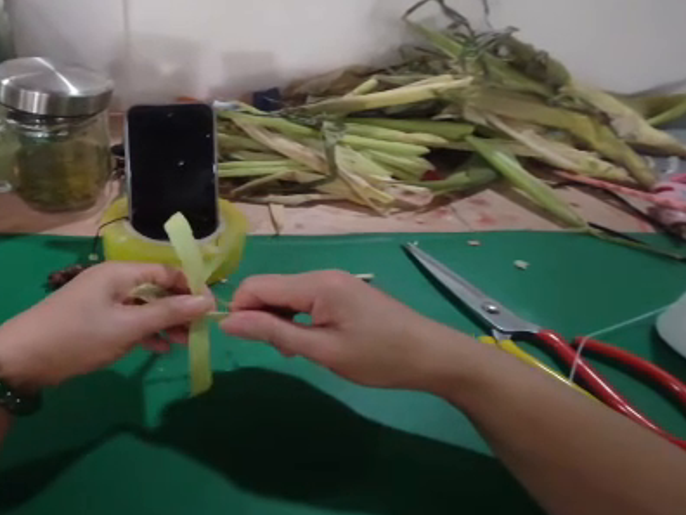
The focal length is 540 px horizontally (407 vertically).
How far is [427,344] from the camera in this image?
0.307 meters

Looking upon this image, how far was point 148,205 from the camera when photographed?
42.2 cm

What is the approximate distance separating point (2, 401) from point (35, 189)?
1.059 feet

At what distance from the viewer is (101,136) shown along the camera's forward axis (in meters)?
0.453

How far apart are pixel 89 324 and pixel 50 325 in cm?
1.9

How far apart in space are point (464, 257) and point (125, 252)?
0.292m

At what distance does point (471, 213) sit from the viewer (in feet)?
2.058

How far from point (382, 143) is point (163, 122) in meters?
0.278

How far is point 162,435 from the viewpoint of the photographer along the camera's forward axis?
0.331 meters

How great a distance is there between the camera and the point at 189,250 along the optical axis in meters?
0.304

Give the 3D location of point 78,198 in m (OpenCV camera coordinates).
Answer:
(-0.244, -0.067, 0.476)

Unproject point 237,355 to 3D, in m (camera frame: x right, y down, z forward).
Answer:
(-0.072, 0.089, 0.395)

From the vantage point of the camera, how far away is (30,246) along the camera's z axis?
425 mm

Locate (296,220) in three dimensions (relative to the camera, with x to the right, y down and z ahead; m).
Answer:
(-0.042, -0.045, 0.549)

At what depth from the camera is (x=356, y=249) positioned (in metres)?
0.529

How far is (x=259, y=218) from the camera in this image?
21.39 inches
